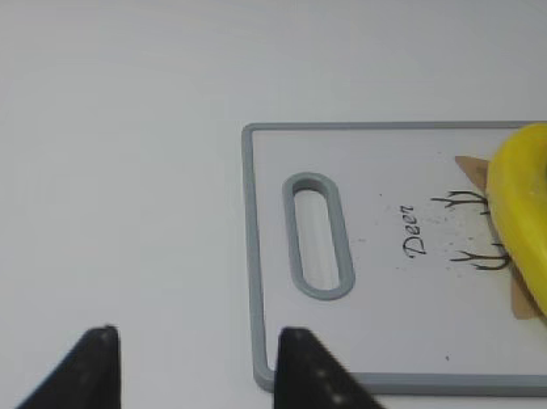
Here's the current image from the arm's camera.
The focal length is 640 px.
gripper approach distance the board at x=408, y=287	261 mm
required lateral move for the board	right
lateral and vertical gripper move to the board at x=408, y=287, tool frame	right: 136 mm, down: 117 mm
